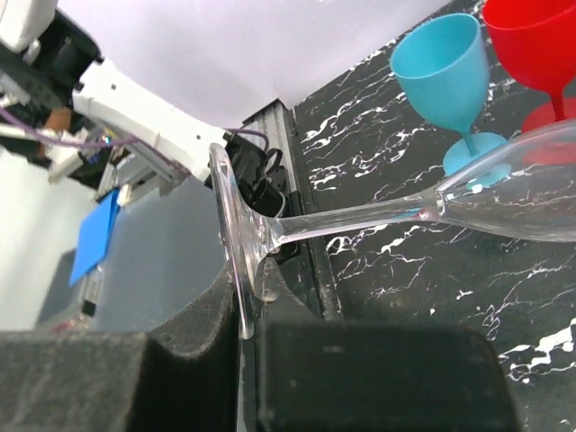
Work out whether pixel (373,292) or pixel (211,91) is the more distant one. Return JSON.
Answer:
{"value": "pixel (211,91)"}
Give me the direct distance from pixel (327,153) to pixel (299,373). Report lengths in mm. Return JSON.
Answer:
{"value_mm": 626}
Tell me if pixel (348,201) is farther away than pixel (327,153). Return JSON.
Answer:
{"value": false}
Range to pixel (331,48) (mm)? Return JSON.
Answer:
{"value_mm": 753}
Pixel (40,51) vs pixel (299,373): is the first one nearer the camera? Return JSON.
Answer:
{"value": false}
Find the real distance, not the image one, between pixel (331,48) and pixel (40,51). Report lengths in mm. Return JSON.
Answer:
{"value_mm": 504}
